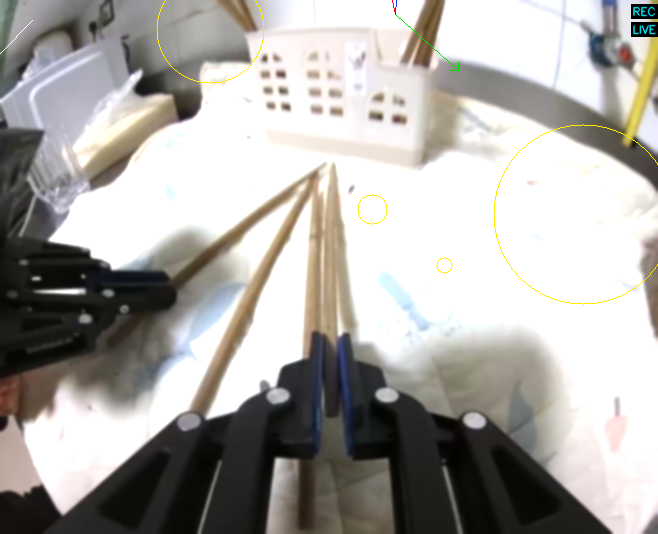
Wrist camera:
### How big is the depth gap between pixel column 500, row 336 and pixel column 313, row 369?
I'd say 2.0 in.

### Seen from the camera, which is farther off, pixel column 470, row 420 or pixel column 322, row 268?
I'd go with pixel column 322, row 268.

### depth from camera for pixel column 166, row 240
About 8.4 in.

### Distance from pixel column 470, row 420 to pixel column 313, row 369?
The distance is about 2.1 in.

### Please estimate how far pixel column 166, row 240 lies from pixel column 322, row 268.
approx 5.5 in

